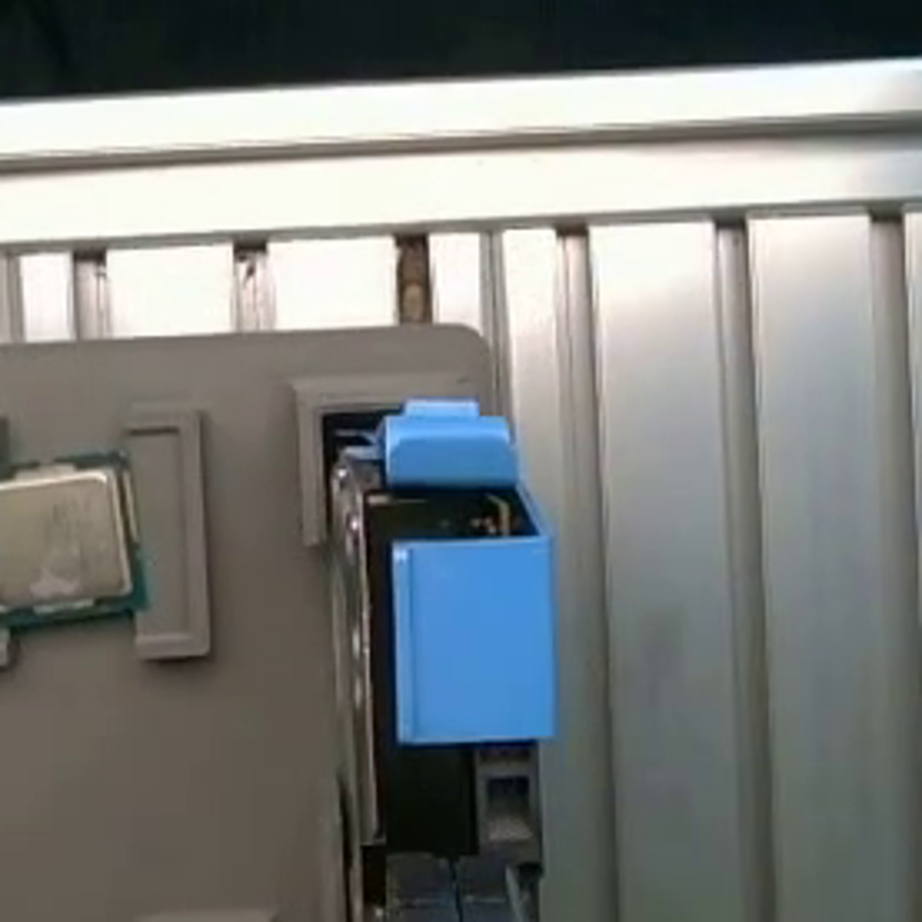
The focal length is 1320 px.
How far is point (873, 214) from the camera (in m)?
0.332
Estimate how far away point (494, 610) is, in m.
0.168
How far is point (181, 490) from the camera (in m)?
0.308
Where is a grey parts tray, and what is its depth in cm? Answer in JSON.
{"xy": [178, 857], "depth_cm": 32.0}
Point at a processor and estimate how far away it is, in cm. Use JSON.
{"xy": [58, 544], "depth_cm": 30.5}
